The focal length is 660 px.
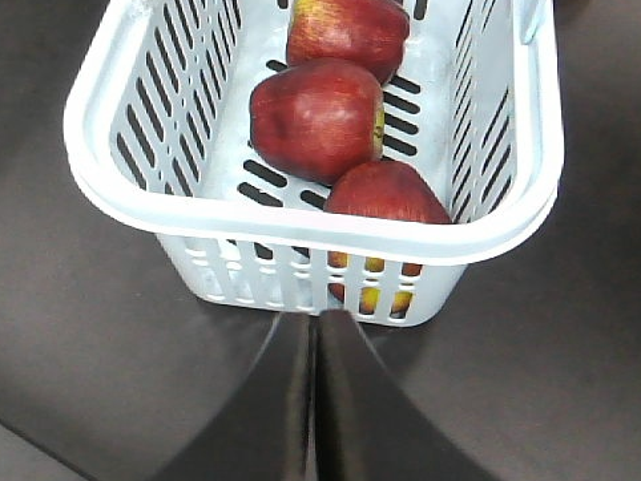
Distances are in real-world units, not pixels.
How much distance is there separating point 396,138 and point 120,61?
8.02 inches

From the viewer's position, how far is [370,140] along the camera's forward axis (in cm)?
37.3

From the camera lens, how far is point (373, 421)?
0.082 metres

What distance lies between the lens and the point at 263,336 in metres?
0.375

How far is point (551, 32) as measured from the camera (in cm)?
28.6

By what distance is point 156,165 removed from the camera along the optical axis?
32.7 cm

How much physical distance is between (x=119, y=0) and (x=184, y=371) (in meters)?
0.195

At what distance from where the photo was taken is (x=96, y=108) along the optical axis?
0.270m

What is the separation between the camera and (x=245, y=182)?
0.415 m

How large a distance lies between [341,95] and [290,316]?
0.863 feet

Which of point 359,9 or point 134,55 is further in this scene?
point 359,9

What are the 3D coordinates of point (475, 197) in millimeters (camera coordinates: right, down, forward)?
(77, -22, 328)

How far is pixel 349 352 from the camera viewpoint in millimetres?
100

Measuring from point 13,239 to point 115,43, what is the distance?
17.4 centimetres

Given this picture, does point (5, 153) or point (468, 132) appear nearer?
point (468, 132)

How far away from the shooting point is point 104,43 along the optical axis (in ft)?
0.918

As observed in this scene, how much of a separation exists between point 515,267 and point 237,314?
0.166 metres

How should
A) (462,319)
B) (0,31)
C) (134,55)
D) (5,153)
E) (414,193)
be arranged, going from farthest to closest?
(0,31) → (5,153) → (462,319) → (414,193) → (134,55)

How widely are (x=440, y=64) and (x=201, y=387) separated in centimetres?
27.3

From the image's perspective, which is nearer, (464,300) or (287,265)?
(287,265)

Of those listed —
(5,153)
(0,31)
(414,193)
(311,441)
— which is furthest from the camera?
(0,31)

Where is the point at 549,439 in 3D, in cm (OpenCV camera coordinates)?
(11.8, 10.2, 35.2)

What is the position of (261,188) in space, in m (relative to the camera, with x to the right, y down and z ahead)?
(-0.037, -0.033, 0.414)
